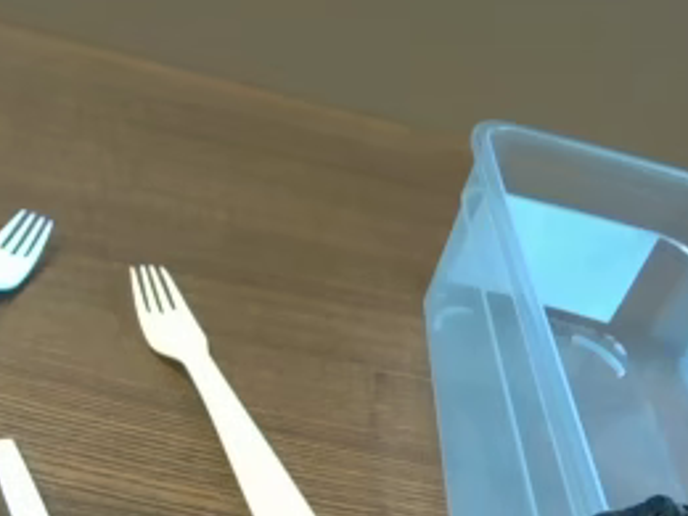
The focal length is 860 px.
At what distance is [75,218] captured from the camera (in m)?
0.423

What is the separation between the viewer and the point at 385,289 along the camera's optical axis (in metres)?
0.456

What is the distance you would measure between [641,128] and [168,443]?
46.3cm

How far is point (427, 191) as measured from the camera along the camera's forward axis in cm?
55.9

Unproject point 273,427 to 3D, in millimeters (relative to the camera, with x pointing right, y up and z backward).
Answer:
(-29, -69, -349)

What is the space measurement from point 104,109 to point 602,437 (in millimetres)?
339

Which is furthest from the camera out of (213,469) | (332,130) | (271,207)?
(332,130)

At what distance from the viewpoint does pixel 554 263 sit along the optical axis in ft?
1.491

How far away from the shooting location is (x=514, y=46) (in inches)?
24.09

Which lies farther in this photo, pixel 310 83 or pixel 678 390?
pixel 310 83

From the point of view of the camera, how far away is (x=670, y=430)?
43.0 centimetres

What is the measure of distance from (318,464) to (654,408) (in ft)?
0.622

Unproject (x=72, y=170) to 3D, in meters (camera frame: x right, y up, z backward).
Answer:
(-0.149, 0.048, -0.456)

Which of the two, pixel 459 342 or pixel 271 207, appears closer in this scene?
pixel 459 342

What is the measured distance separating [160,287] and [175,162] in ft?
0.408

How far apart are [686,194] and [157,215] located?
0.262 meters

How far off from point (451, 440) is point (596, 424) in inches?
3.60

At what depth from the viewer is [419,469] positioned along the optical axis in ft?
1.167

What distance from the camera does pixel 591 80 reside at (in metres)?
0.628

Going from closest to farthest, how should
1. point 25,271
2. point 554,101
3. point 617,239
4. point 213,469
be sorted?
point 213,469
point 25,271
point 617,239
point 554,101

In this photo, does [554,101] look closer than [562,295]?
No

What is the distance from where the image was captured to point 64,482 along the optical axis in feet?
0.964

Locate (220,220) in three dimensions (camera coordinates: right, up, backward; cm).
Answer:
(-6.7, 2.0, -46.1)
